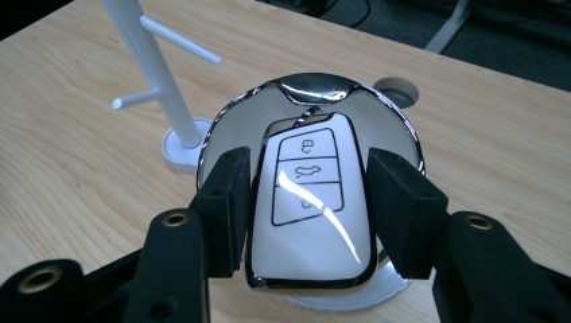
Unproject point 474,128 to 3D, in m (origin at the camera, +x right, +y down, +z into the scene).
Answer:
(0.186, -0.032, 0.285)

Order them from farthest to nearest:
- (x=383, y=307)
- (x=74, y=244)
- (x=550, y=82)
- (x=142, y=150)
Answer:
(x=550, y=82) → (x=142, y=150) → (x=74, y=244) → (x=383, y=307)

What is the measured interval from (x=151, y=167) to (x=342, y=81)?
21.2cm

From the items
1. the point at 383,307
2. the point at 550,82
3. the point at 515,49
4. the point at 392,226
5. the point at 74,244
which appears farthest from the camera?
the point at 515,49

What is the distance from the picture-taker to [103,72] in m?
0.382

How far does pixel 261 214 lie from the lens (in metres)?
0.092

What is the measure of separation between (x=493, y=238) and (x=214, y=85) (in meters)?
0.333

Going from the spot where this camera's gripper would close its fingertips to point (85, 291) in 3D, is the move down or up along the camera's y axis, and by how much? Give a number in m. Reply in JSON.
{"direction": "down", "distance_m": 0.020}

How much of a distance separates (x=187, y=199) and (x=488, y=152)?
279mm

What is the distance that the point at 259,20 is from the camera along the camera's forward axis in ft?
1.369

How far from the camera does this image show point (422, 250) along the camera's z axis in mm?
76

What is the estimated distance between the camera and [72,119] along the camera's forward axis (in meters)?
0.338

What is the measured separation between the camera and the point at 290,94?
0.165 m

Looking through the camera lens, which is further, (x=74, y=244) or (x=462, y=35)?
(x=462, y=35)

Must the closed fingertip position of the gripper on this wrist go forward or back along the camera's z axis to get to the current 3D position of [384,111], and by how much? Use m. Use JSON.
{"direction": "forward", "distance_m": 0.061}

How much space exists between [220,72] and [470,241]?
0.349 m

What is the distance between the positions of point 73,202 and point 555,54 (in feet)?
5.800

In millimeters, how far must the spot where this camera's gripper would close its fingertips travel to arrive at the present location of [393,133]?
87

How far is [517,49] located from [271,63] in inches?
57.71

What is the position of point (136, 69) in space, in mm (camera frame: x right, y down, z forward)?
(-193, -120, 380)

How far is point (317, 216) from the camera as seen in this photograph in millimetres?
89

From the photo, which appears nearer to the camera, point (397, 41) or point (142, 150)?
point (142, 150)

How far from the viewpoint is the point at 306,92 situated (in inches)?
6.46

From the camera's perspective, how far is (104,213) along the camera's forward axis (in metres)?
0.265

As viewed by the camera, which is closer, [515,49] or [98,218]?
[98,218]

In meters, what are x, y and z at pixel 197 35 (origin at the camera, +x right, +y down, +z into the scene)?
(-0.123, -0.177, 0.411)

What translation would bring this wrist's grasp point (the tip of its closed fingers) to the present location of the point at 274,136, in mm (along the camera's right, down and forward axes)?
(-13, -17, 7)
